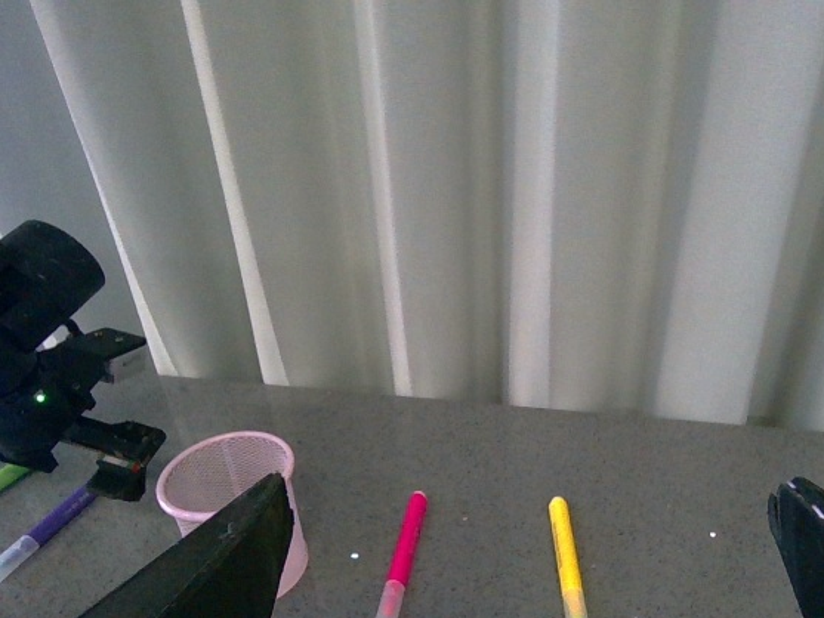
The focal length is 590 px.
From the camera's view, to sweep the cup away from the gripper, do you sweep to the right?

no

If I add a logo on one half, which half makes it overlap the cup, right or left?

left

